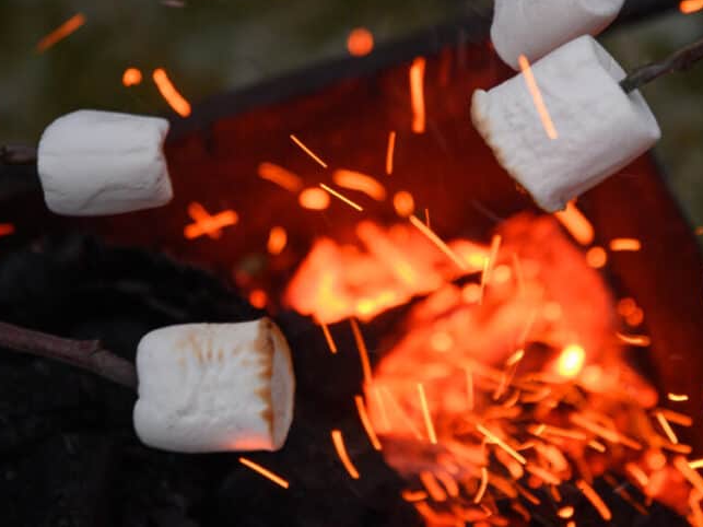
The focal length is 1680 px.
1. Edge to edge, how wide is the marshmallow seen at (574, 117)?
Around 2.6 cm
